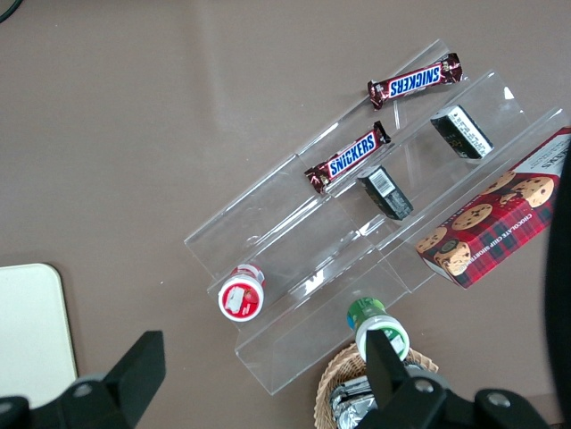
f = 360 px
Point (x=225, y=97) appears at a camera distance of 57cm.
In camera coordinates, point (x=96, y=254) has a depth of 58cm.
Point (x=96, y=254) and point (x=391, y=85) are 53cm apart.
